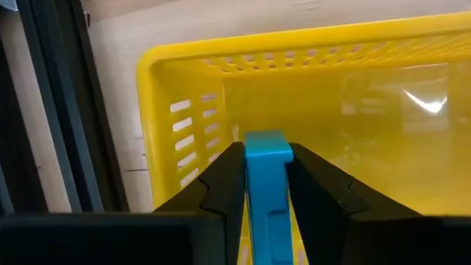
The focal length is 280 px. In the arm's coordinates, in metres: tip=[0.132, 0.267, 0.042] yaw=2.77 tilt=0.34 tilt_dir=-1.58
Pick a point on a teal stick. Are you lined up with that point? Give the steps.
Teal stick: at (268, 187)
Where the gripper would land: (265, 160)
Gap right in the image ≈ 0.002 m
Gap up in the image ≈ -0.006 m
Image right, in the arm's axes = (cos(yaw), sin(yaw)) = (cos(2.77), sin(2.77)) = (-0.932, 0.363)
Image up, in the arm's axes = (-sin(yaw), cos(yaw)) = (-0.363, -0.932)
Move = gap right × image right + gap up × image up = 0.002 × (-0.932, 0.363) + (-0.006) × (-0.363, -0.932) = (0.000, 0.006) m
New position = tip + move = (0.132, 0.267) + (0.000, 0.006) = (0.132, 0.273) m
Distance to move = √(0.000² + 0.006²) = 0.006 m
Lined up (within 0.02 m)? 0.006 < 0.02, so yes
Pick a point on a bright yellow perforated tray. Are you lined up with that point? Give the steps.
Bright yellow perforated tray: at (324, 109)
Where the gripper would land: (265, 160)
Gap right in the image ≈ 0.027 m
Gap up in the image ≈ 0.019 m
Image right, in the arm's axes = (cos(yaw), sin(yaw)) = (cos(2.77), sin(2.77)) = (-0.932, 0.363)
Image up, in the arm's axes = (-sin(yaw), cos(yaw)) = (-0.363, -0.932)
Move = gap right × image right + gap up × image up = 0.027 × (-0.932, 0.363) + 0.019 × (-0.363, -0.932) = (-0.032, -0.008) m
New position = tip + move = (0.132, 0.267) + (-0.032, -0.008) = (0.100, 0.259) m
Distance to move = √((-0.032)² + (-0.008)²) = 0.033 m
Lined up (within 0.02 m)? 0.033 ≥ 0.02, so no
